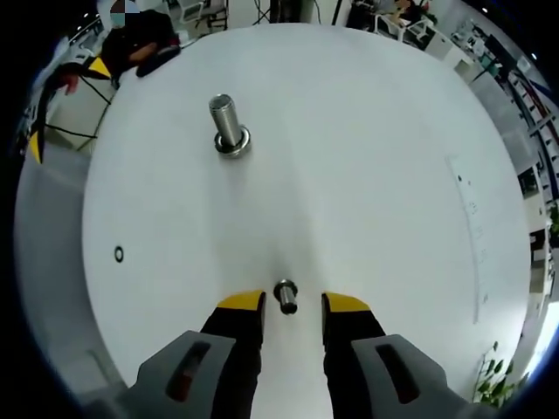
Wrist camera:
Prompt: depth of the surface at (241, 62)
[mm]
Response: Approximately 217 mm.

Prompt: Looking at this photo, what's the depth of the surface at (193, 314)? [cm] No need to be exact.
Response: Approximately 14 cm.

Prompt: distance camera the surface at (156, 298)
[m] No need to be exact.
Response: I'd estimate 0.14 m.

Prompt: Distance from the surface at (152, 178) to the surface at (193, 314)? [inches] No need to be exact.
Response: Around 6 in, point to point.

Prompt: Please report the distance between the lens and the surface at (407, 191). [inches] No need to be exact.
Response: The depth is 7 in.

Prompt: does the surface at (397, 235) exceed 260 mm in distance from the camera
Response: nope

